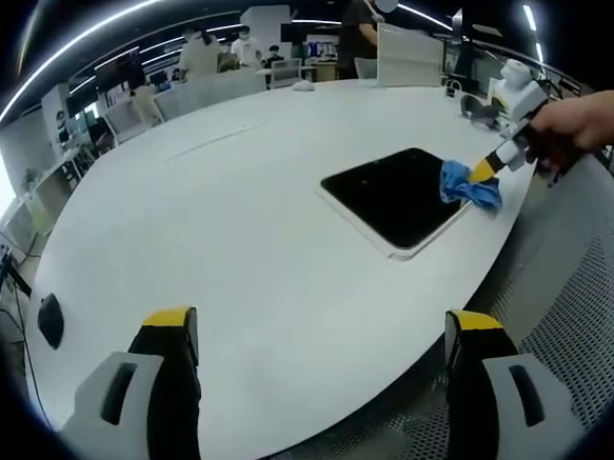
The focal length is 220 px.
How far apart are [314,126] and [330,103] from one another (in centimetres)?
28.1

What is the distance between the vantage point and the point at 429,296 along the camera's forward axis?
0.181 metres

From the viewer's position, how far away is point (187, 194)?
36.0 cm

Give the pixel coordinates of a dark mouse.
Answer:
(52, 319)

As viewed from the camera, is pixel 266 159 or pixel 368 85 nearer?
pixel 266 159

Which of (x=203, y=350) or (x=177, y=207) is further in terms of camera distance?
(x=177, y=207)

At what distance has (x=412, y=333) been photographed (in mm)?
160

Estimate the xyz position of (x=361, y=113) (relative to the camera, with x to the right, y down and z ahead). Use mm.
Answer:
(162, -355, 598)

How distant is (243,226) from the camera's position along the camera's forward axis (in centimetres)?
27.8

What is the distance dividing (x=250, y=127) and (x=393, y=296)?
58.4 centimetres

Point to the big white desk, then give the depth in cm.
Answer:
(237,216), 29.5 cm

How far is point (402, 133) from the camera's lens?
0.461 m

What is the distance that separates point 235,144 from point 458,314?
54.2 cm

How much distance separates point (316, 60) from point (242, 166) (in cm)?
378.1

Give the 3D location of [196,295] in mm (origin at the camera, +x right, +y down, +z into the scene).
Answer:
(-119, 70, 211)

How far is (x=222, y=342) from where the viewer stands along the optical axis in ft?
0.567

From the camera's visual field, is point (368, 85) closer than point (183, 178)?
No

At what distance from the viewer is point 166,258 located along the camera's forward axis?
253 mm

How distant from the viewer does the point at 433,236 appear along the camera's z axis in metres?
0.228
